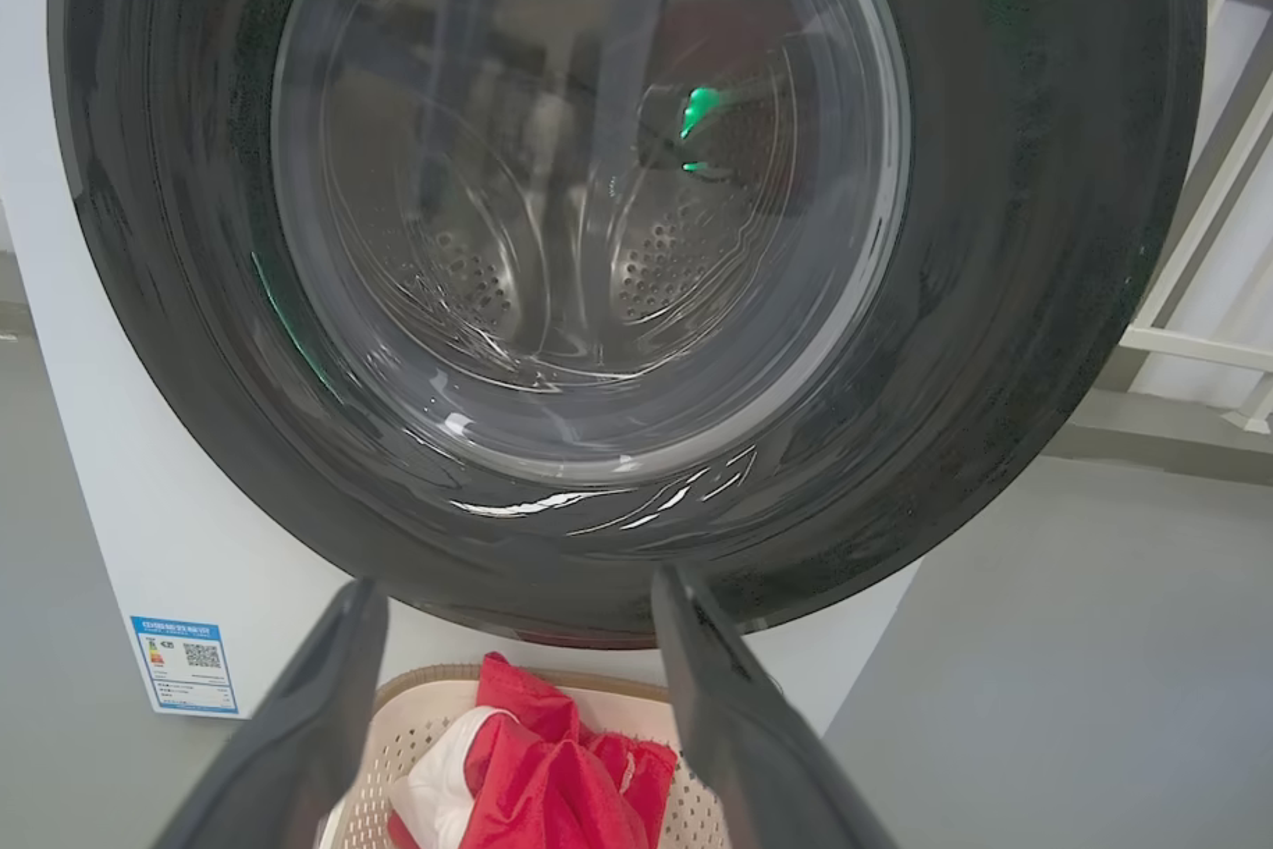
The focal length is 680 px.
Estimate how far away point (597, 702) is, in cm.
48.9
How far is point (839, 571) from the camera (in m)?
0.363
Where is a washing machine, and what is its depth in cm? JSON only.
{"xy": [562, 286], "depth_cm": 38.5}
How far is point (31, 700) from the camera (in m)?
0.565
